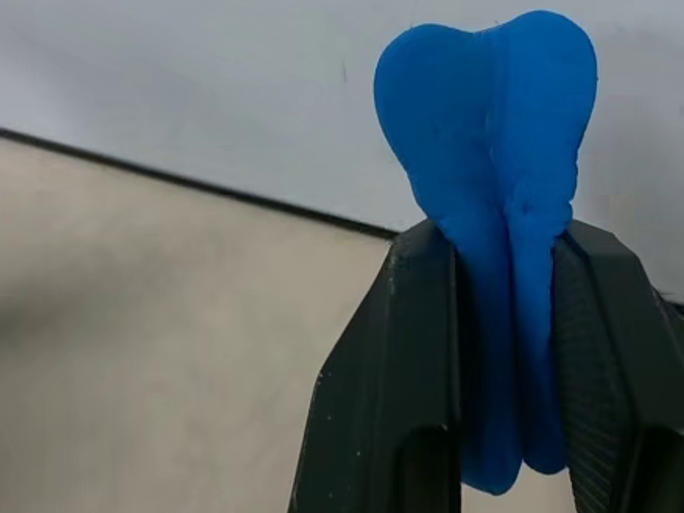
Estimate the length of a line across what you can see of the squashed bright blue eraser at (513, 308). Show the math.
True span ≈ 6.1 cm
Edges: (479, 32), (533, 467)
Span in pixels = √((533 − 479)² + (467 − 32)²) = 438 px
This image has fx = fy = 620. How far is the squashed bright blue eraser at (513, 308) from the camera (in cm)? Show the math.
Distance from the camera = focal length × true span ÷ span in pixels = 620 × 6.1 ÷ 438 = 8.6 cm
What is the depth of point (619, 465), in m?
0.06
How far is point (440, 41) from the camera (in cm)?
9.0
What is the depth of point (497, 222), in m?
0.09
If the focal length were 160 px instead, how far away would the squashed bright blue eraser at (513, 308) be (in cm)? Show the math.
Distance from the camera = focal length × true span ÷ span in pixels = 160 × 6.1 ÷ 438 = 2.2 cm
